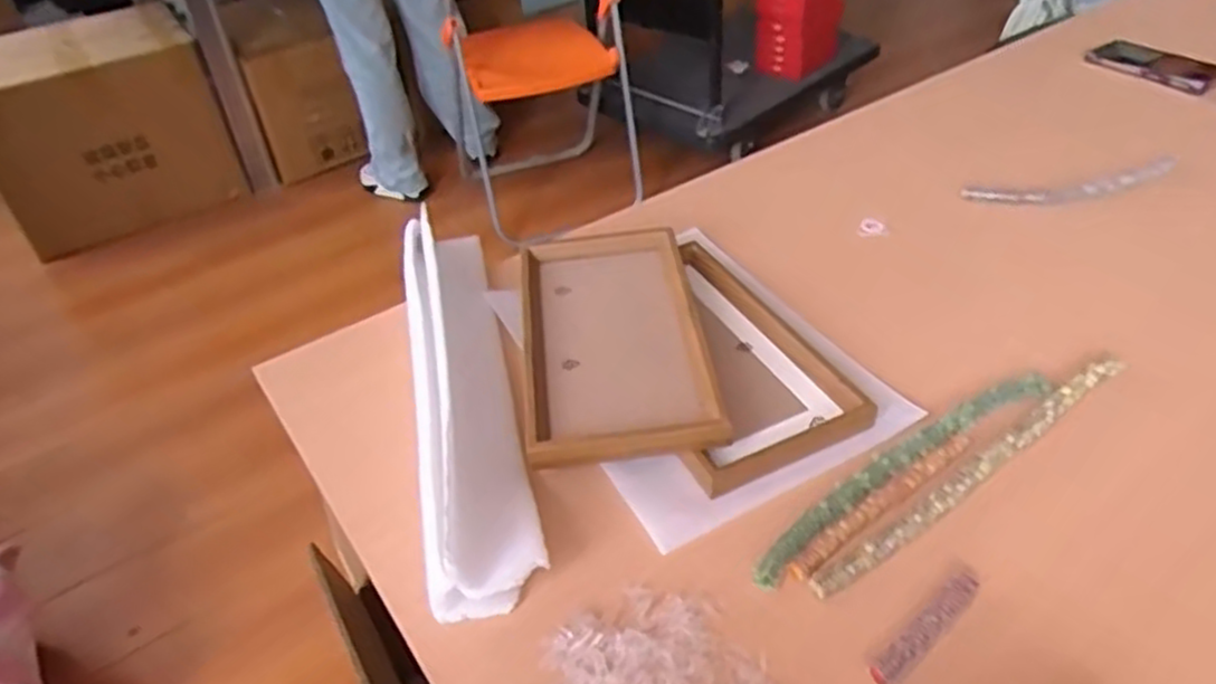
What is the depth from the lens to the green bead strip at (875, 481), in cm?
59.0
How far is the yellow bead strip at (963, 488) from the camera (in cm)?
58.4
